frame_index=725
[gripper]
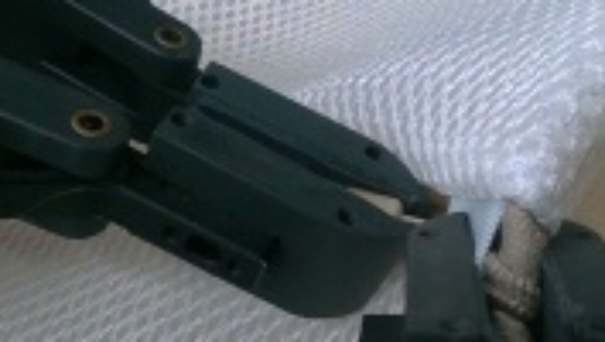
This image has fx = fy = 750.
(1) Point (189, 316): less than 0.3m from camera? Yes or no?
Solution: Yes.
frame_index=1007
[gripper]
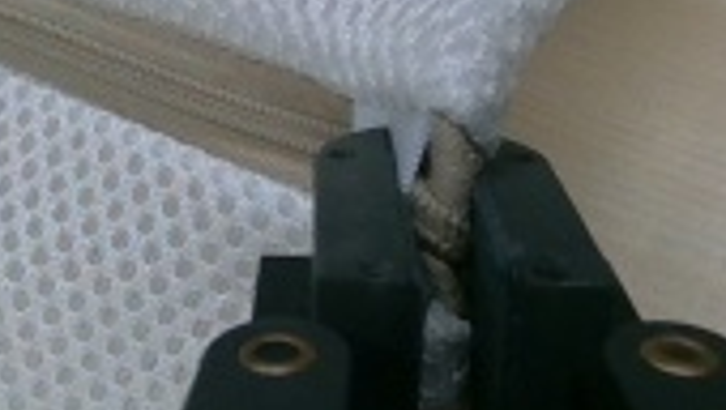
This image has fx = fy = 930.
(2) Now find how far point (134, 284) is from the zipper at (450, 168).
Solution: Somewhere around 0.043m.
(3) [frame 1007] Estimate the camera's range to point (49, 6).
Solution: Somewhere near 0.149m.
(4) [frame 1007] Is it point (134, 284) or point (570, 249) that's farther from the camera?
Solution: Point (134, 284) is the more distant one.
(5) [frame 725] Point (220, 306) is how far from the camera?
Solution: Depth: 0.152m.
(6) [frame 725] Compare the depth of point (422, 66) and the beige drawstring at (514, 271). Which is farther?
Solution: Farther: point (422, 66)
